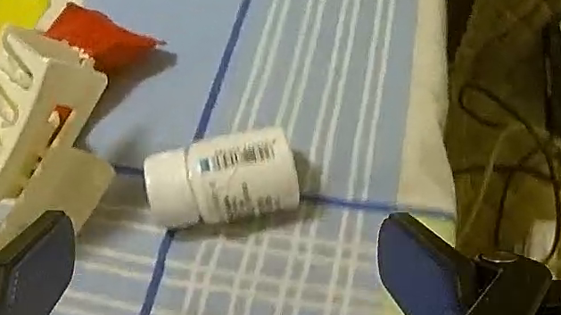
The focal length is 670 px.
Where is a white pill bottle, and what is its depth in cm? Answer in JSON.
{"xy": [228, 178], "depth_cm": 20.6}
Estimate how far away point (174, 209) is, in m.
0.21
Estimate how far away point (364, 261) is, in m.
0.20
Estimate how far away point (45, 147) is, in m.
0.20
